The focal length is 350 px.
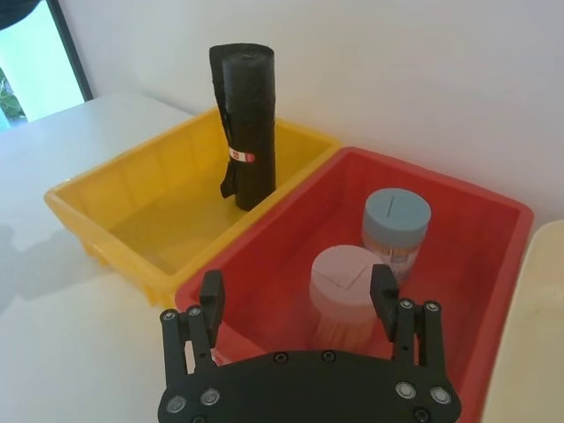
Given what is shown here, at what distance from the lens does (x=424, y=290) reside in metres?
0.30

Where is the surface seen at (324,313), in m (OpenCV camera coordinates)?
(0.026, 0.062, 0.211)

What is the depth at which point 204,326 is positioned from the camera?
0.462 ft

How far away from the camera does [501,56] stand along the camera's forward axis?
27.1cm

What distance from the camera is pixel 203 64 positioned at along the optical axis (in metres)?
0.50

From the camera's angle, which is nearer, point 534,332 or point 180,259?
point 534,332

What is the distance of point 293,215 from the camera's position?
11.84 inches

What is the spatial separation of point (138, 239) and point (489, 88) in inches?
14.01

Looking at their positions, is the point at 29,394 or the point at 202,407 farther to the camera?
the point at 29,394

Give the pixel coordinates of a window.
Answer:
(35, 52)

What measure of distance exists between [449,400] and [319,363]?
0.123 ft

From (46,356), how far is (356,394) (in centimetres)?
27.8

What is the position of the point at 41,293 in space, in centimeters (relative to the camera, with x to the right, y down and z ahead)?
(-21.9, 7.4, 31.4)

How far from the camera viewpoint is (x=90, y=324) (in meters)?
0.29

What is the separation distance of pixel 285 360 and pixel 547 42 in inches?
11.43

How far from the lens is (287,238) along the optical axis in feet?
1.02

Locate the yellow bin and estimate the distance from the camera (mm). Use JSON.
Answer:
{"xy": [132, 204], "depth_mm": 380}

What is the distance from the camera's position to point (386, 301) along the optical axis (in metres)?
0.16

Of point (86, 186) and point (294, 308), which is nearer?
point (294, 308)
